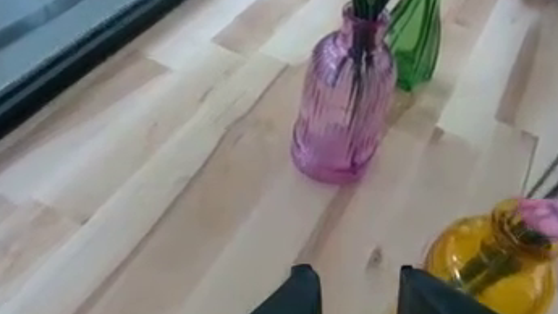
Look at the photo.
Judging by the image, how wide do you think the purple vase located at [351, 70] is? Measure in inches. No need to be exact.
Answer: 2 in
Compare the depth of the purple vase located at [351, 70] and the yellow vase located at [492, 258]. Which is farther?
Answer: the purple vase
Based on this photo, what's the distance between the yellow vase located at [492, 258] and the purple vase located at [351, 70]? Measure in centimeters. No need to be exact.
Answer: 15 cm
